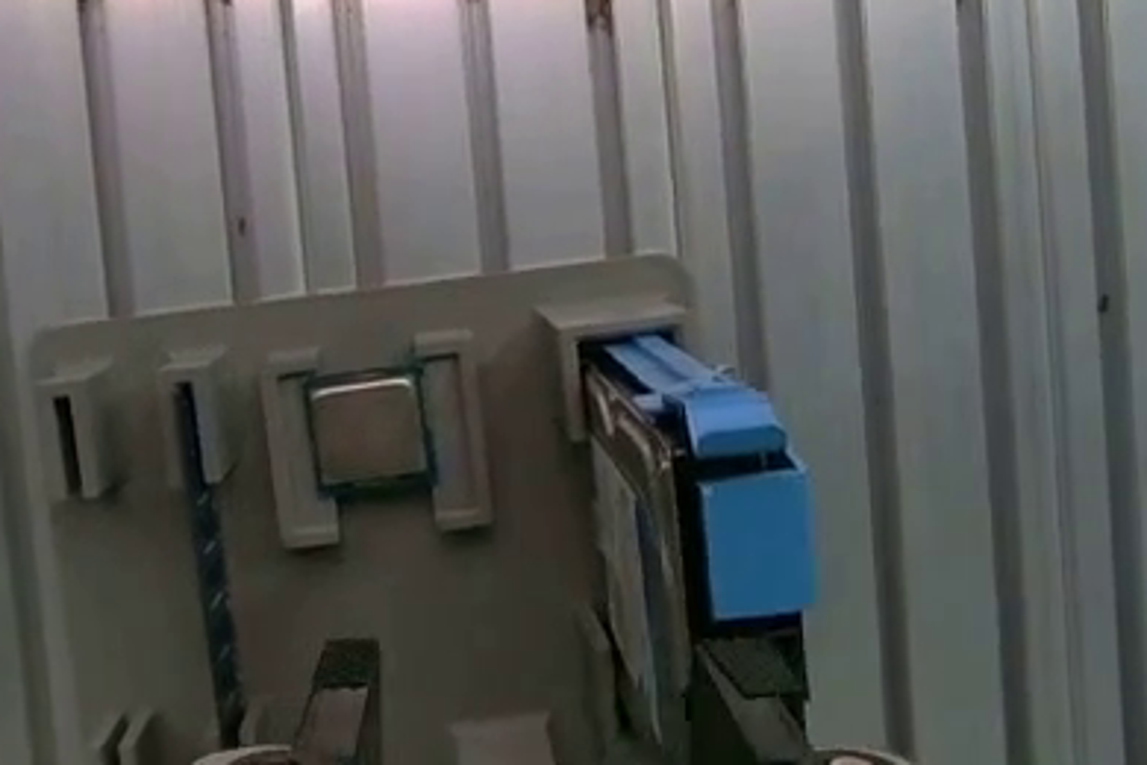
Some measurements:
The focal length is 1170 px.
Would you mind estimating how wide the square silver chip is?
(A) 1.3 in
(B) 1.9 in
A

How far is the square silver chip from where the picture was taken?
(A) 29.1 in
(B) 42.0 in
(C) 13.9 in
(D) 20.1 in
C

